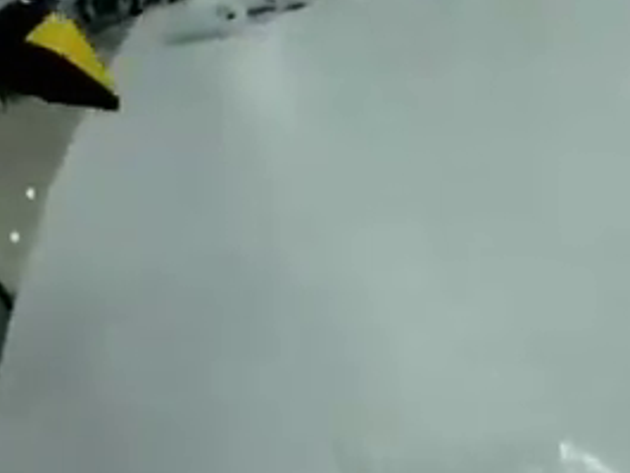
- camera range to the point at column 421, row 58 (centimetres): 50.1
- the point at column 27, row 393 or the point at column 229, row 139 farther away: point at column 229, row 139
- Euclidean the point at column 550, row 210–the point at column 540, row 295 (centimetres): 7.2
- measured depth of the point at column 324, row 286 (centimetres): 23.2
